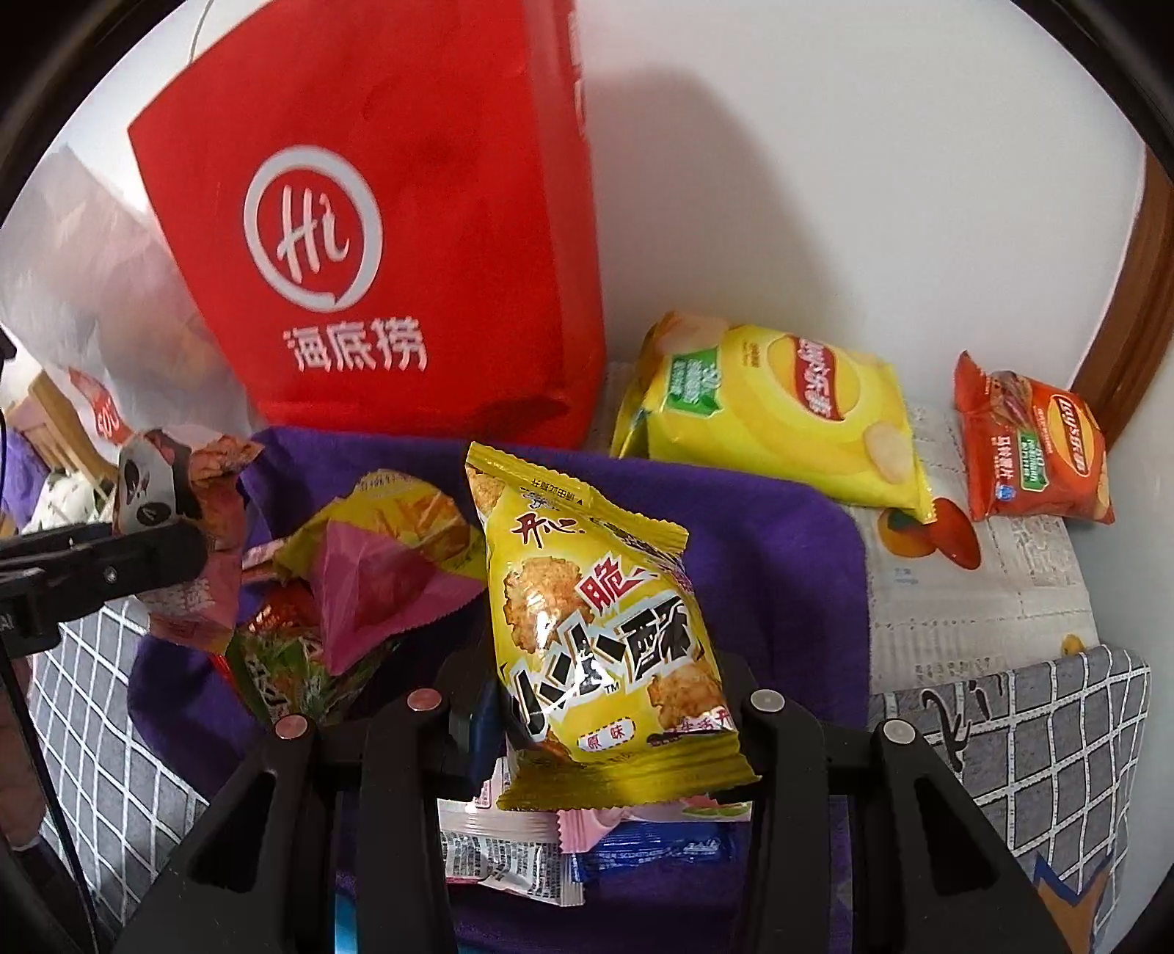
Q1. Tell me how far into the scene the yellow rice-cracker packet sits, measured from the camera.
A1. 7.7 centimetres.

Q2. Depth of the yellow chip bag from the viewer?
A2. 21.6 centimetres.

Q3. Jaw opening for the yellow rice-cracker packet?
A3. 4.1 centimetres.

